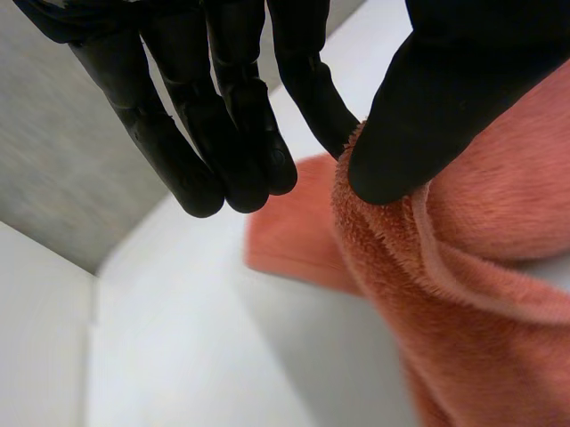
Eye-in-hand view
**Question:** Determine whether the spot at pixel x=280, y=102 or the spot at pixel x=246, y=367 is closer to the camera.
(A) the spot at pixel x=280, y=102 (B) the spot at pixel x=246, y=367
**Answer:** (B) the spot at pixel x=246, y=367

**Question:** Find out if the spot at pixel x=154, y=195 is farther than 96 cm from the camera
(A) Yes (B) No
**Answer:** (B) No

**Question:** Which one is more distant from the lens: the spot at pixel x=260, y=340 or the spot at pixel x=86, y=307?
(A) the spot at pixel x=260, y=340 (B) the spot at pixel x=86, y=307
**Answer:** (B) the spot at pixel x=86, y=307

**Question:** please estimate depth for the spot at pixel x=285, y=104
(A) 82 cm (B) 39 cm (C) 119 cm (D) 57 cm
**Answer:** (D) 57 cm

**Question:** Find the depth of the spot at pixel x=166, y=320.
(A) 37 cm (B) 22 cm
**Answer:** (A) 37 cm

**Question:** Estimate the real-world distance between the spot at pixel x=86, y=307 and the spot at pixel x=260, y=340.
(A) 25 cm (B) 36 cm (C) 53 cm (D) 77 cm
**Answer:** (B) 36 cm

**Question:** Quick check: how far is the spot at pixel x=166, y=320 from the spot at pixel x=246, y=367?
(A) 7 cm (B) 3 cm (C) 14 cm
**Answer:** (C) 14 cm

